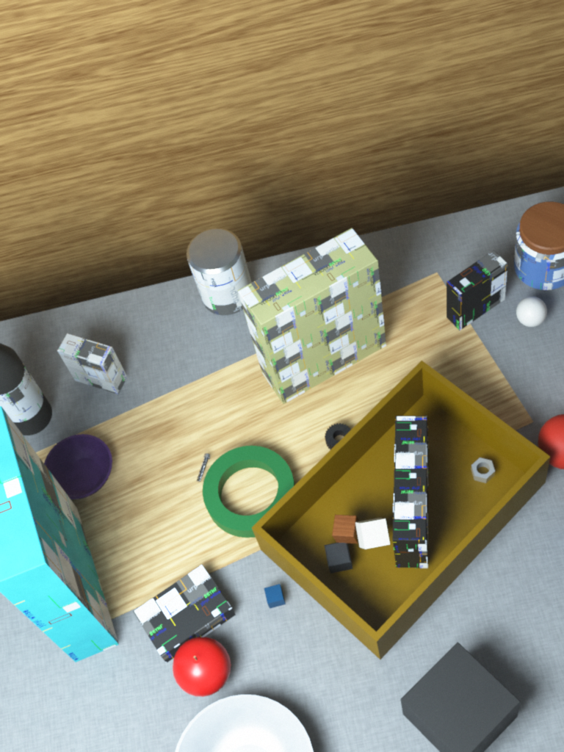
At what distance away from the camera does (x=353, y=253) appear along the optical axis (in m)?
1.353

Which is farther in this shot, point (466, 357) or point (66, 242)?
point (66, 242)

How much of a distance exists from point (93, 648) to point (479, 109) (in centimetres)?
100.1

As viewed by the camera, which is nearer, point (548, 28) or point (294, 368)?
point (294, 368)

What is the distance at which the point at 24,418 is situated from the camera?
1484 mm

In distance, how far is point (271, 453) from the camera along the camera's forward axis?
1.434m

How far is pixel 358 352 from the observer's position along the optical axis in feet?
4.887

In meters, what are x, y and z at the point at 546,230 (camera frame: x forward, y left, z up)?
(1.460, -0.341, 0.187)

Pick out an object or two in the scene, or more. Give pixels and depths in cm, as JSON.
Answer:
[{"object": "box", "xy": [410, 492], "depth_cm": 130.7}, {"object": "bowl", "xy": [80, 465], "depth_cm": 148.5}]

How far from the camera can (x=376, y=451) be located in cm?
144.0

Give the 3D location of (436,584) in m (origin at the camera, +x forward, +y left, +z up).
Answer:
(1.295, -0.177, -0.239)

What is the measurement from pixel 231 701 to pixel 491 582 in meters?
0.335

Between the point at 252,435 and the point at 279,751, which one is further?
the point at 252,435

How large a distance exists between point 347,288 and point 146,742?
1.900 ft

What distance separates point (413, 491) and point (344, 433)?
6.55 inches

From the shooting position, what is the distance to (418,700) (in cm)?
121.4

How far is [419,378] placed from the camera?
142.4cm

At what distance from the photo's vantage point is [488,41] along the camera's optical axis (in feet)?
5.388
